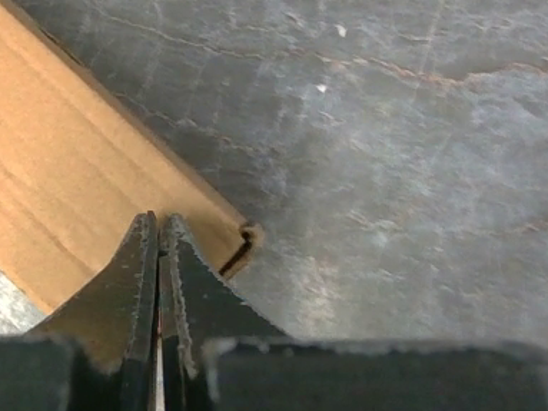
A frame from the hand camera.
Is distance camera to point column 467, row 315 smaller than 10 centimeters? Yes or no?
no

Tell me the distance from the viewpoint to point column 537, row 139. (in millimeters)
Depth: 247 millimeters.

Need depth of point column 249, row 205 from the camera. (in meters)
The depth is 0.244 meters.

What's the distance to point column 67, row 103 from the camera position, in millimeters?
Depth: 150 millimeters.

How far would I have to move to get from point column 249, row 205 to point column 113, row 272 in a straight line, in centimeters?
14.3 centimeters

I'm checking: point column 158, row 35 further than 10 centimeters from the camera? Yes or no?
yes

